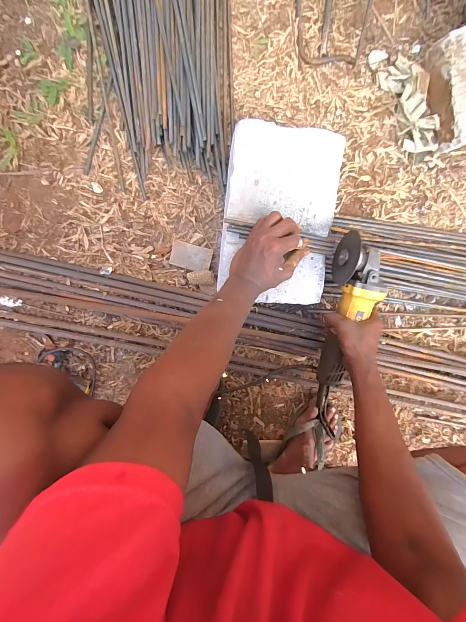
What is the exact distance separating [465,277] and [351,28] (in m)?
0.586

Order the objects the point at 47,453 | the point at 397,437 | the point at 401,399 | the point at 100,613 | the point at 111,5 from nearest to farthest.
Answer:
1. the point at 100,613
2. the point at 47,453
3. the point at 397,437
4. the point at 111,5
5. the point at 401,399

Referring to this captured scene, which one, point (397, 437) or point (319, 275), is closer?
point (397, 437)

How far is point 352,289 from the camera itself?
51.4 centimetres

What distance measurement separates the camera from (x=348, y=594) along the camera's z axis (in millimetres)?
245

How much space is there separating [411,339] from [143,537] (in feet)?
2.325

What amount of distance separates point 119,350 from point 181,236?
0.897 feet

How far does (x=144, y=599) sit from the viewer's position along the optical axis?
149mm

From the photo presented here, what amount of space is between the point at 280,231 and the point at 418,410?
1.923 feet

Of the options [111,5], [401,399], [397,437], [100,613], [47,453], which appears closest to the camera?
[100,613]

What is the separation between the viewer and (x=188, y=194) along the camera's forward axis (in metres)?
0.606

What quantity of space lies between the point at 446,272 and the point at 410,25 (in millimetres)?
532

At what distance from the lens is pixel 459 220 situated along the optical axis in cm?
69.0

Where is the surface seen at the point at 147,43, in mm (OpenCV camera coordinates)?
(-152, -478, 524)

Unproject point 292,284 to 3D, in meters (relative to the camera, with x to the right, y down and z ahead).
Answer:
(0.113, -0.049, 0.553)

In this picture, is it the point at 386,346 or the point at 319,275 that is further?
the point at 386,346

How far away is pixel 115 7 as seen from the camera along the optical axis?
533 millimetres

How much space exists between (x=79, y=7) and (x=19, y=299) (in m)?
0.558

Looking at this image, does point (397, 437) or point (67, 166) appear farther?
point (67, 166)

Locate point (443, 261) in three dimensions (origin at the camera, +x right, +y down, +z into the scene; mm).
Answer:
(481, -113, 672)

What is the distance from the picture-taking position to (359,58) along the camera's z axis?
0.621 meters

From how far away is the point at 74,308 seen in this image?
0.598 metres

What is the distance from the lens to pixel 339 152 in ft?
1.771
